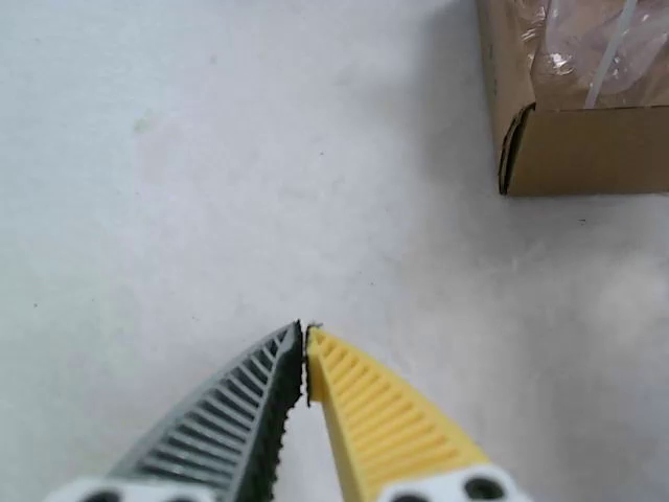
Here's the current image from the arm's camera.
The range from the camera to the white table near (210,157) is 25.6 centimetres.
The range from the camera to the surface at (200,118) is 27.3 centimetres.
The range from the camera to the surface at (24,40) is 35.3 centimetres.
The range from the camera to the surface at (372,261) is 20.7 centimetres.
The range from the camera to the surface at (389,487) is 7.6 centimetres.
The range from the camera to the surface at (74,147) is 27.9 centimetres.
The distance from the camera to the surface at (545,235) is 20.1 centimetres.
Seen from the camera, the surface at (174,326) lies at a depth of 20.6 centimetres.
